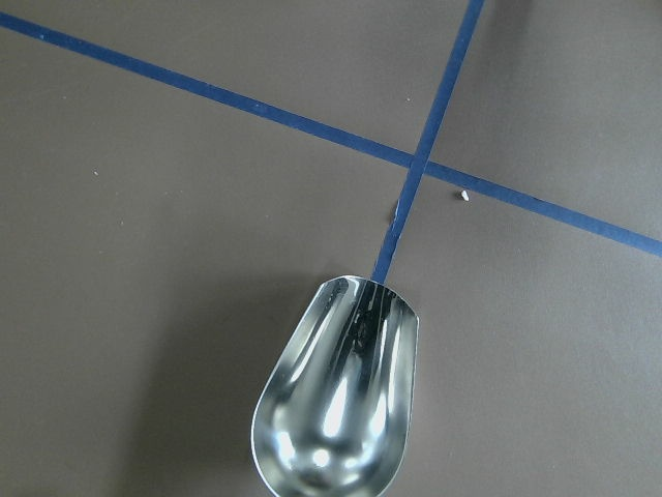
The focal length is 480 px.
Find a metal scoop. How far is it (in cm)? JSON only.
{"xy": [329, 429], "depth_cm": 31.3}
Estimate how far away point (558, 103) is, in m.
0.344
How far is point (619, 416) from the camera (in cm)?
33.9
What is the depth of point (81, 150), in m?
0.344
